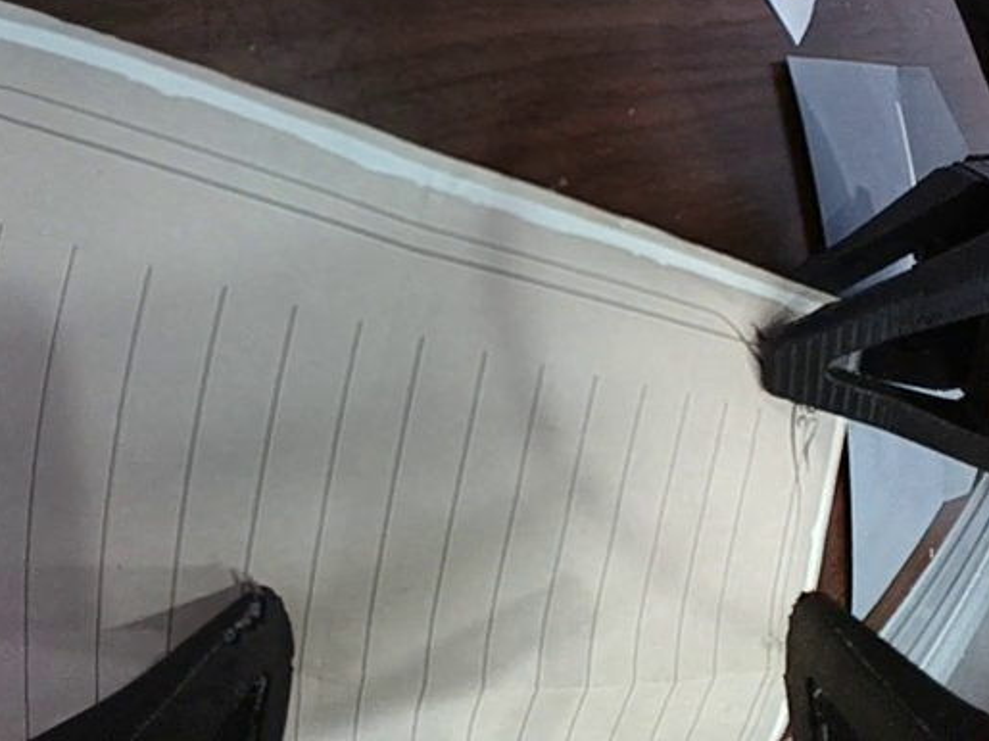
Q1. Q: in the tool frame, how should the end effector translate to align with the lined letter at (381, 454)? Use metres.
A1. Roughly 0.027 metres left and 0.019 metres up.

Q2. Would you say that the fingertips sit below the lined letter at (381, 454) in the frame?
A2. Yes.

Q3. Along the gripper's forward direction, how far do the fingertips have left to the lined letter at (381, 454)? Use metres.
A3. About 0.022 metres along the axis.

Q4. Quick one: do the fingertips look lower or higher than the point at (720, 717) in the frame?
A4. The fingertips are higher in the frame.

